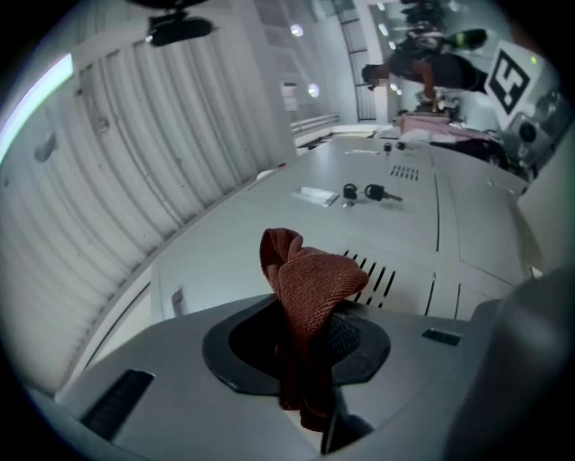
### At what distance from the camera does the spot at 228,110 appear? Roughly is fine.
1.0m.

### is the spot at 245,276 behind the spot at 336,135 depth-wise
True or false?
False.

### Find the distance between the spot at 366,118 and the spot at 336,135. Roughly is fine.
1.4m.

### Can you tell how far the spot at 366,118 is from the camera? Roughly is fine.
3.9m.

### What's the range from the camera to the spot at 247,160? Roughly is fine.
1.4m.

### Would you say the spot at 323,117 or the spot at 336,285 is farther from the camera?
The spot at 323,117.

